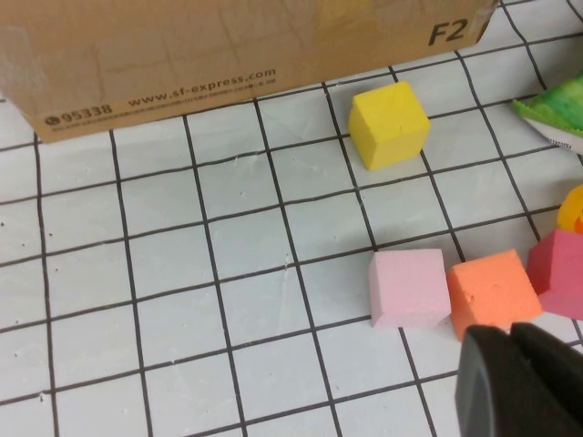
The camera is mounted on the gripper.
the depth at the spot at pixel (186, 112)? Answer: 14.9 inches.
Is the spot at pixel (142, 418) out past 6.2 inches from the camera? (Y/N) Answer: Y.
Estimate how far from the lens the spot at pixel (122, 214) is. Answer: 13.9 inches.
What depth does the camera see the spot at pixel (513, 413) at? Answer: 3.1 inches.
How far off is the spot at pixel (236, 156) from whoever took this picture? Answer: 14.6 inches.
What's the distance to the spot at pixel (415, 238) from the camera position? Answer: 13.7 inches.
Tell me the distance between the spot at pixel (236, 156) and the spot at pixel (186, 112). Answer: 1.9 inches.
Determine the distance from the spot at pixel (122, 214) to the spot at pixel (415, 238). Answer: 7.4 inches.
